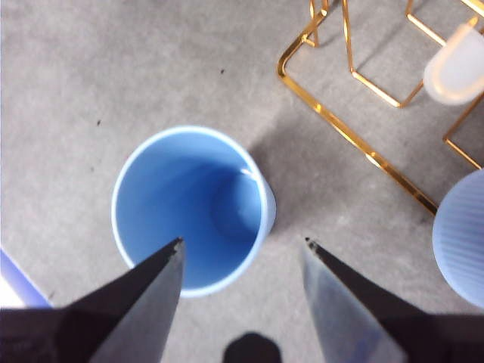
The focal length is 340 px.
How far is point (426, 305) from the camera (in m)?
0.24
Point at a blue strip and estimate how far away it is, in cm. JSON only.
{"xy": [17, 280], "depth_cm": 32.0}
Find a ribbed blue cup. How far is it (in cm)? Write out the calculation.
Location: (457, 234)
Edge pixels: (458, 182), (458, 293)
Size in pixels = 293 - 182 = 111 px
True size ≈ 6.3 cm
Distance from the camera = focal length * true size / size in pixels = 340 * 6.3 / 111 = 19.3 cm
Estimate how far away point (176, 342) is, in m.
0.28
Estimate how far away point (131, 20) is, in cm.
30.7
